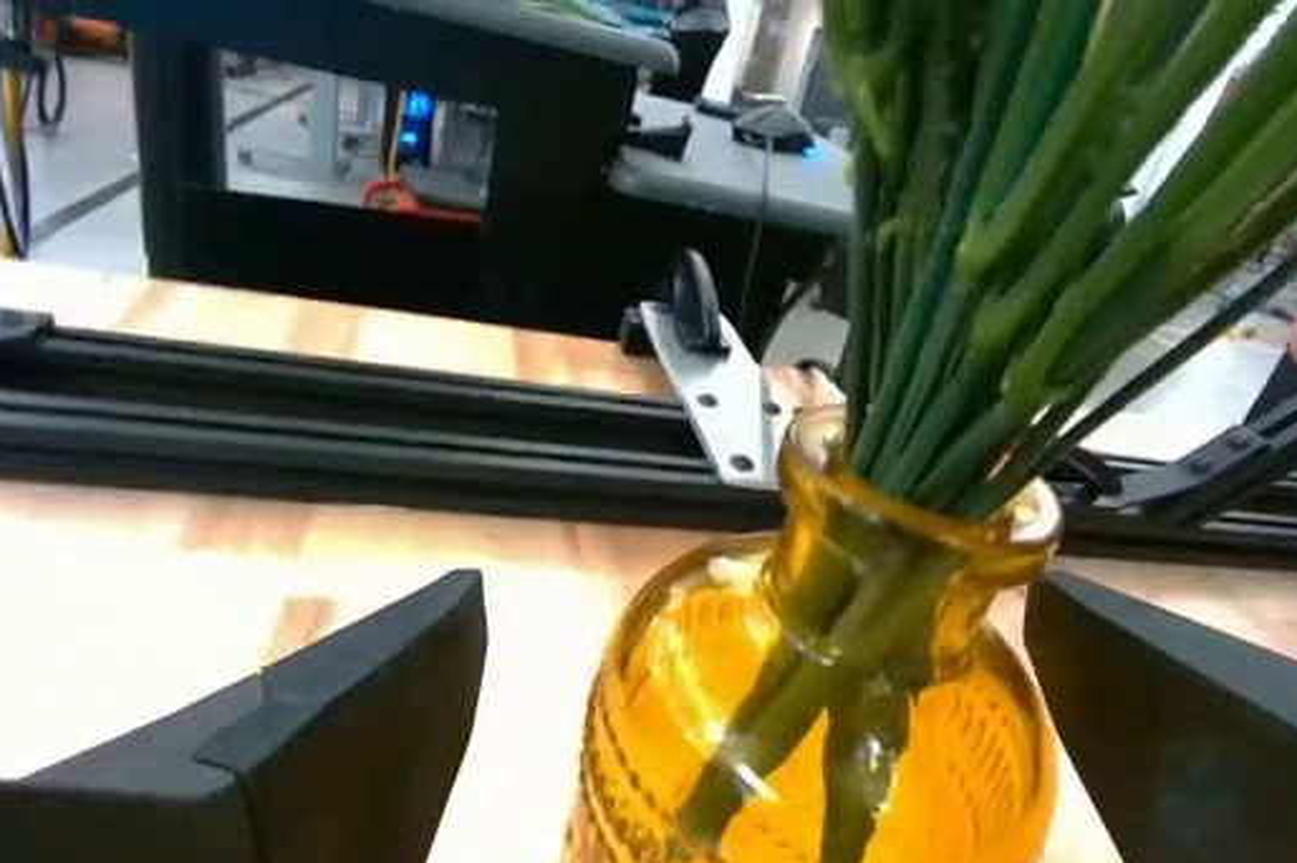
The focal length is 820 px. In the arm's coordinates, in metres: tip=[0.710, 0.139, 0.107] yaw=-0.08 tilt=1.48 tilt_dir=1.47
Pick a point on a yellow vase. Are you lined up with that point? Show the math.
Yellow vase: pixel (821, 735)
Where the gripper would land if it went straight down: below the image
Gap right in the image ≈ 0.003 m
Gap up in the image ≈ -0.027 m (measured parallel to the ground, though from here the point appears above the landing spot)
Image right, in the arm's axes = (cos(yaw), sin(yaw)) = (cos(-0.08), sin(-0.08)) = (0.997, -0.080)
Image up, in the arm's axes = (-sin(yaw), cos(yaw)) = (0.080, 0.997)
Move = gap right * image right + gap up * image up = 0.003 * (0.997, -0.080) + (-0.027) * (0.080, 0.997) = (0.001, -0.027) m
Goal = tip + move = (0.710, 0.139) + (0.001, -0.027) = (0.711, 0.112) m
Distance to move = sqrt(0.001^2 + (-0.027)^2) = 0.027 m
Lined up (within 0.02 m)? 0.027 >= 0.02, so no
